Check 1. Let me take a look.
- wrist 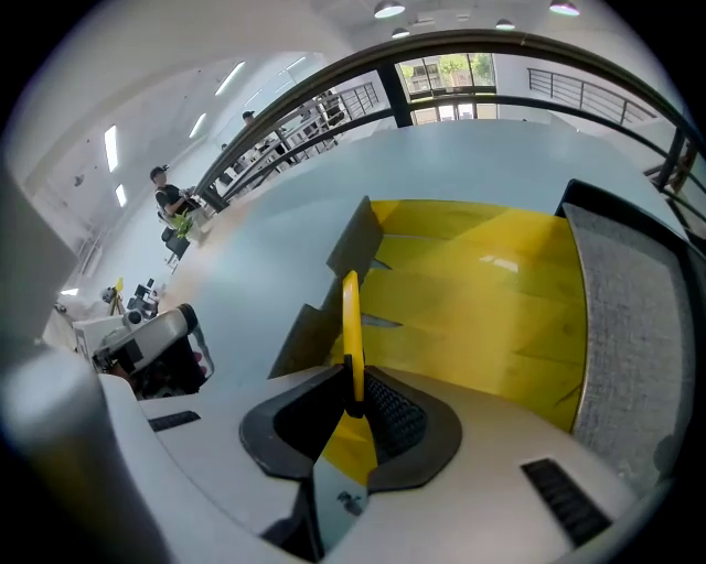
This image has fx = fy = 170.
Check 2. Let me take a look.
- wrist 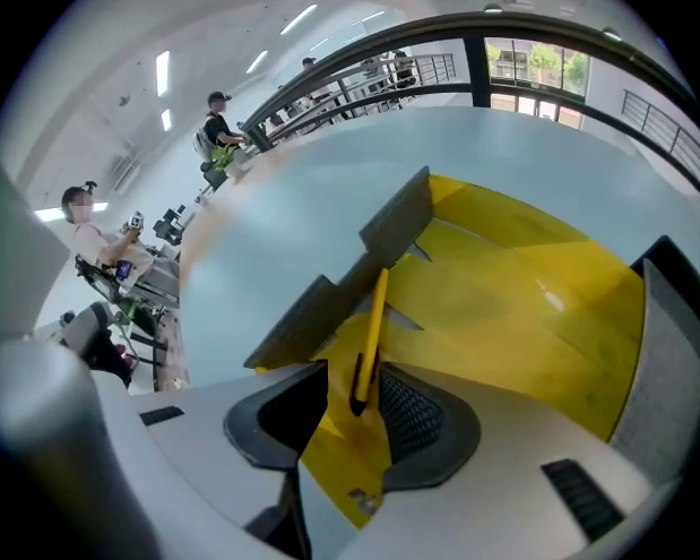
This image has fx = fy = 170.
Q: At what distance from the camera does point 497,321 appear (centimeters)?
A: 9.8 centimetres
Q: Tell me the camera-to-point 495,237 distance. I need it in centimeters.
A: 11.7 centimetres
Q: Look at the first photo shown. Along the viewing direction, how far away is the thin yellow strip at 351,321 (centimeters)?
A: 11.0 centimetres
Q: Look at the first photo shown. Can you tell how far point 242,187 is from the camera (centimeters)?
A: 101.7 centimetres
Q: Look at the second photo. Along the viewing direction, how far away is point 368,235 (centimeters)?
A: 11.3 centimetres
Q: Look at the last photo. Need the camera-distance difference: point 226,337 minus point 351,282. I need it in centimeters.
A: 6.6 centimetres
